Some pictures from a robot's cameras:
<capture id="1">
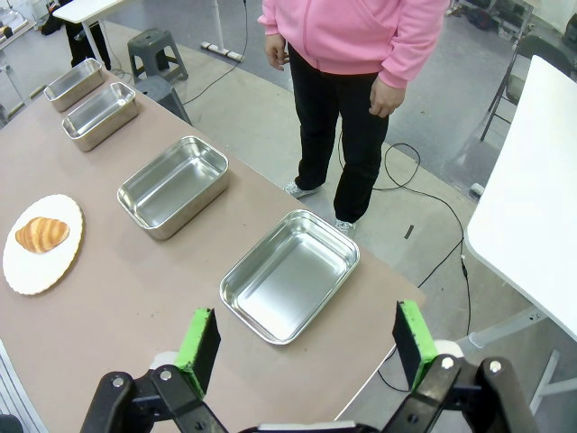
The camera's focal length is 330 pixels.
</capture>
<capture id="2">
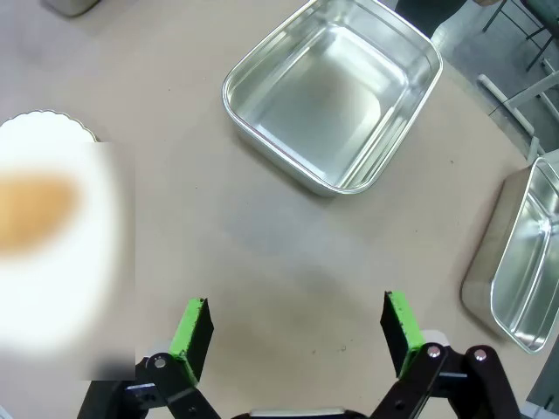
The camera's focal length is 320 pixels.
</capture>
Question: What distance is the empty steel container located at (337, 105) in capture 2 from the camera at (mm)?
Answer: 272

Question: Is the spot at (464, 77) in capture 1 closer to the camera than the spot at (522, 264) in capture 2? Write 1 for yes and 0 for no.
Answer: 0

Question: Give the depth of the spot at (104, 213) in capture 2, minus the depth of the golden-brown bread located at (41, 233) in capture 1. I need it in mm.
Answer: -265

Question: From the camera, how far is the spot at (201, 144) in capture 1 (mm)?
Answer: 569

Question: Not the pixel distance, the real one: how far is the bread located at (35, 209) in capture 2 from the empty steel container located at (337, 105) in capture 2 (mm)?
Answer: 275

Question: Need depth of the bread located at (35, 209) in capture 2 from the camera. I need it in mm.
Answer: 197

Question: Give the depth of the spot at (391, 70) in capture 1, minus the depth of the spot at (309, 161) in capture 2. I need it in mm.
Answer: 443

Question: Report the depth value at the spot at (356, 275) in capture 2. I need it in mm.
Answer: 257

